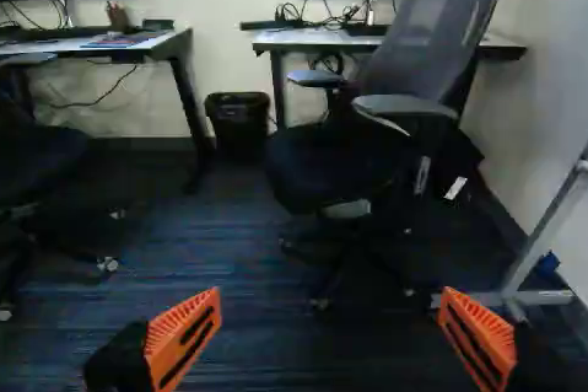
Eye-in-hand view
Operator: What's the minimum gripper opening that fits around the black bin?
Robot: Looks like 0.3 meters.
Operator: The black bin is how far from the camera?
Robot: 1.8 meters or so.
